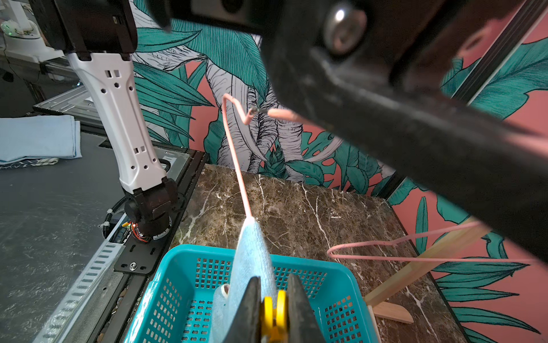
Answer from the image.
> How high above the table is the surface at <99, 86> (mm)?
297 mm.
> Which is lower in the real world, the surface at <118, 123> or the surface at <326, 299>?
The surface at <326, 299>.
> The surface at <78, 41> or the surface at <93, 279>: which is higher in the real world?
The surface at <78, 41>.
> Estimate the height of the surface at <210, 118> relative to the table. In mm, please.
127 mm.
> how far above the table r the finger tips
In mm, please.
335 mm.
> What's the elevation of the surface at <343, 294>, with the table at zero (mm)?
79 mm.
